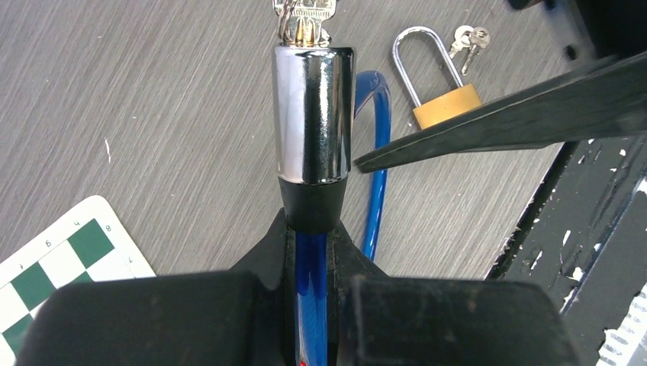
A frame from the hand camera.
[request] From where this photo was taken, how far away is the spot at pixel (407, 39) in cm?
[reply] 30.3
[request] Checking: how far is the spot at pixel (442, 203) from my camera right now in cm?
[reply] 30.0
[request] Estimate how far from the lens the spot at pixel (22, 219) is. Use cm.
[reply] 32.9
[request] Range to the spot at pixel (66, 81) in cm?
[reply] 32.6
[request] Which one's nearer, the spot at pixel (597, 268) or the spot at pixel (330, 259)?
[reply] spot at pixel (330, 259)
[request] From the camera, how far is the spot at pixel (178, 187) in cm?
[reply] 31.8
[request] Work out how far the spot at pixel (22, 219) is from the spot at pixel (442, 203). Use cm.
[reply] 41.3
